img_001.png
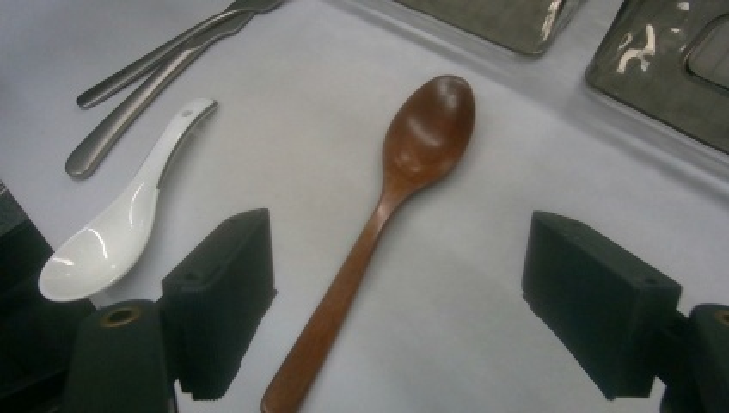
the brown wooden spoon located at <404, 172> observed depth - 18.3 centimetres
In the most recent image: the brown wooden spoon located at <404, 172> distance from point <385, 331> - 7.5 centimetres
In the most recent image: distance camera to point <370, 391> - 15.6 centimetres
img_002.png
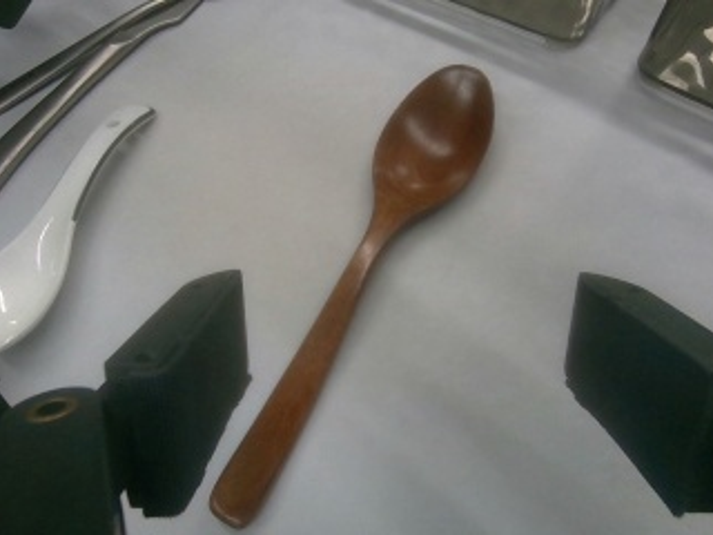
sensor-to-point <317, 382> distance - 15.8 centimetres
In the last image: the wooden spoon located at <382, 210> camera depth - 17.7 centimetres
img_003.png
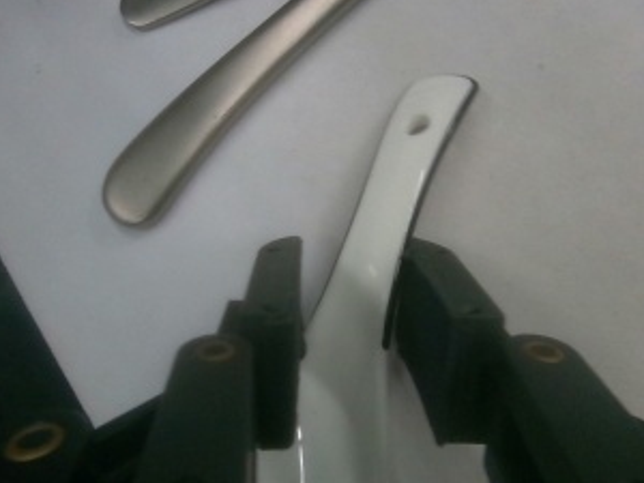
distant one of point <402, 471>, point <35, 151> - Point <35, 151>
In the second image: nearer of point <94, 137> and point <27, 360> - Point <27, 360>
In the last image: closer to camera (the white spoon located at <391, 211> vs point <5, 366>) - The white spoon located at <391, 211>
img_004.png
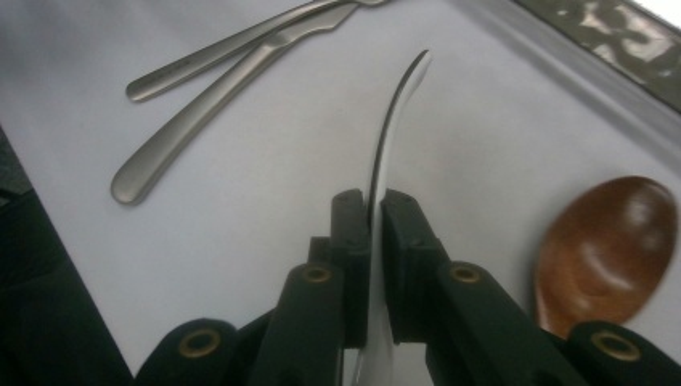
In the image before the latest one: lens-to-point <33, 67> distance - 12.9 centimetres
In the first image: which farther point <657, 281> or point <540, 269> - Point <540, 269>
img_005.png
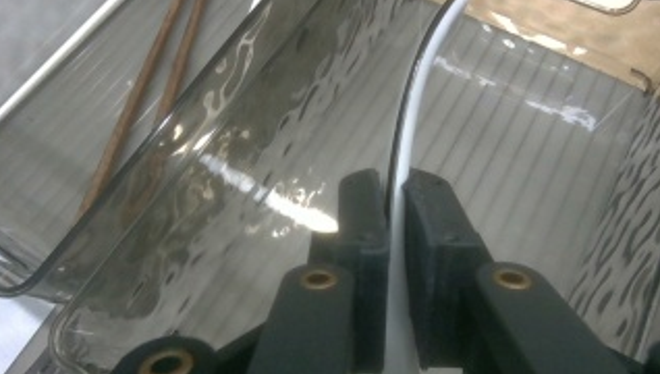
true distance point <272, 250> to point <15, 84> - 18.9 centimetres
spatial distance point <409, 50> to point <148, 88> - 15.5 centimetres
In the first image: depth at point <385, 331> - 16.5 centimetres
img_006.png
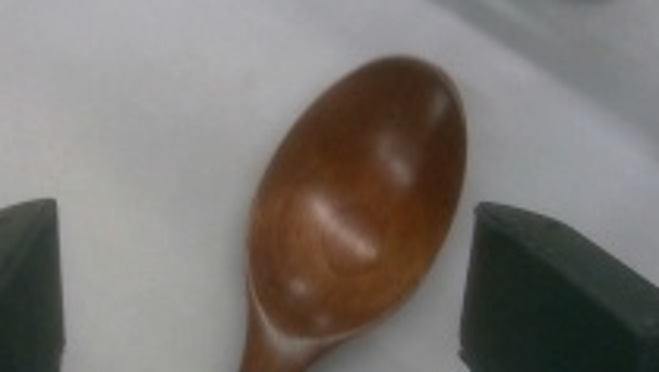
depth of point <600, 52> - 18.1 centimetres
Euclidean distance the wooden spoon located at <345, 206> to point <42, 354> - 7.8 centimetres
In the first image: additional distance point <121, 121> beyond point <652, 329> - 16.8 centimetres
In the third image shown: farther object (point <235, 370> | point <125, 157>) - Point <125, 157>
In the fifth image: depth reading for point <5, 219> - 24.5 centimetres
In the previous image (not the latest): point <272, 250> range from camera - 22.4 centimetres
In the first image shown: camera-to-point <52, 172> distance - 22.7 centimetres
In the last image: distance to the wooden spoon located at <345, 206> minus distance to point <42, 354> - 6.5 centimetres
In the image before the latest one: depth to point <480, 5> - 26.3 centimetres
